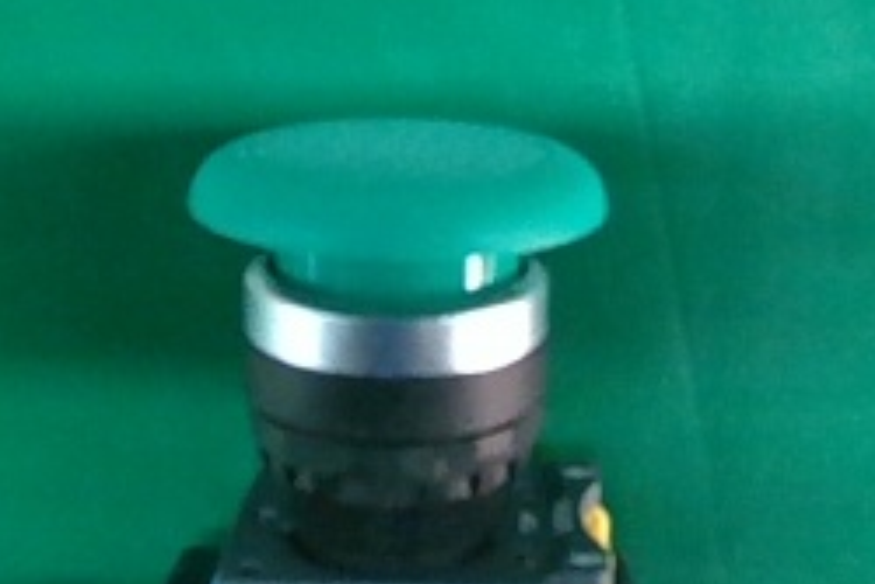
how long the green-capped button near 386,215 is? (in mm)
40
